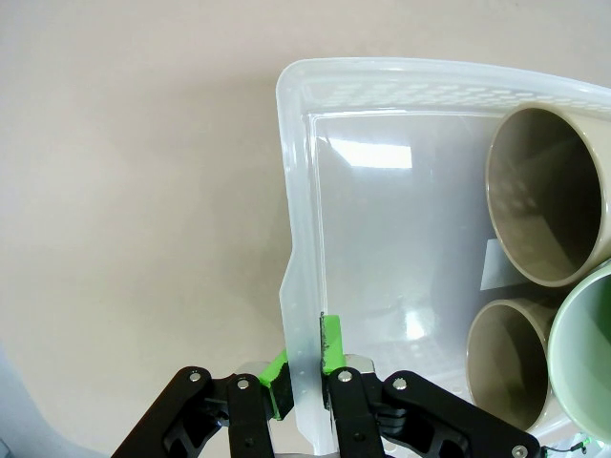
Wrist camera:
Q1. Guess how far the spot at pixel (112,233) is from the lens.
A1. Approximately 0.221 metres

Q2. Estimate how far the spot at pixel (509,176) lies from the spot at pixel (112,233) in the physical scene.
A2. Approximately 0.258 metres

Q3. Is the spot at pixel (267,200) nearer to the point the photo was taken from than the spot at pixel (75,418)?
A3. Yes

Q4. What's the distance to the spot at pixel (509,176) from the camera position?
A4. Approximately 0.166 metres

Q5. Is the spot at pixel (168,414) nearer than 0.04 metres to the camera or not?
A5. No

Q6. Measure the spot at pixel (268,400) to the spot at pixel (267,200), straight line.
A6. Approximately 0.130 metres

